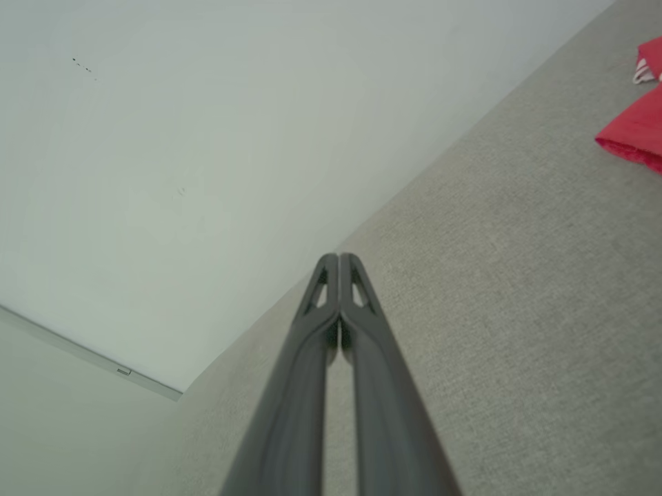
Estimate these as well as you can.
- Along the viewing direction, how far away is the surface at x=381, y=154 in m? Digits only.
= 0.635
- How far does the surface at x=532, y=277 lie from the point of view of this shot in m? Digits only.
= 0.213
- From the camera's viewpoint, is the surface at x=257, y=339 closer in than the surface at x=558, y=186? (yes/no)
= No.
